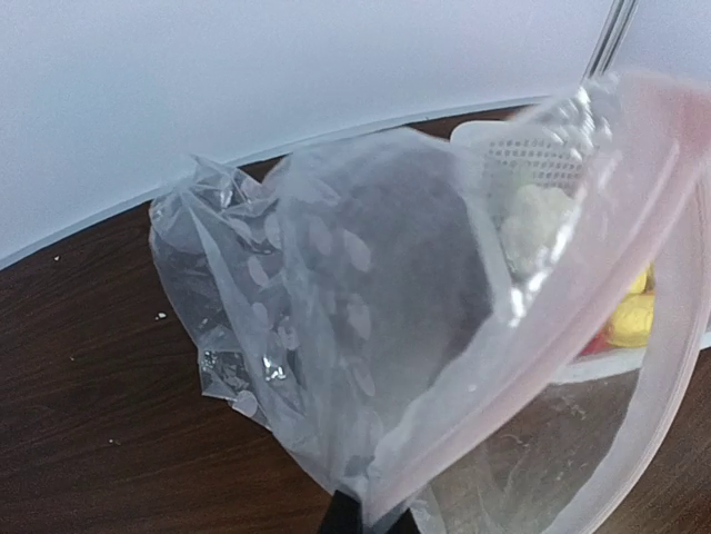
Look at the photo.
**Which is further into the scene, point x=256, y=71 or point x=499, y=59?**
point x=499, y=59

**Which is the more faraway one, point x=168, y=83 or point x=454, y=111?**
point x=454, y=111

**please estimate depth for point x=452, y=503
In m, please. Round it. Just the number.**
0.27

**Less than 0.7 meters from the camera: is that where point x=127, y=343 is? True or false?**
true

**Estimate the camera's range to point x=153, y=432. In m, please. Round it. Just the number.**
0.29

